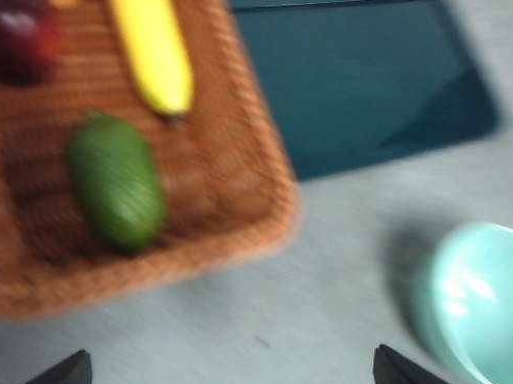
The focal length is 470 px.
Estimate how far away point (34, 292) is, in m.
0.235
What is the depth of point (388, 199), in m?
0.392
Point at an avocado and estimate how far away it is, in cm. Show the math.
Pixel: (114, 181)
Edges: (91, 115), (139, 251)
Apparent size = √((139 - 91)² + (251 - 115)²) = 144 px
Real size ≈ 8.5 cm
Distance from the camera = focal length · real size / apparent size = 470 · 8.5 / 144 = 27.7 cm
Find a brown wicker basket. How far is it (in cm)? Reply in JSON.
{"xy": [122, 278], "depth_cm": 25.0}
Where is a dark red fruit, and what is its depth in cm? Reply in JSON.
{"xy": [8, 38], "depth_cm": 26.7}
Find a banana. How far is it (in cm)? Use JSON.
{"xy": [151, 52], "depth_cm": 30.8}
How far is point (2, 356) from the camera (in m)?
0.279
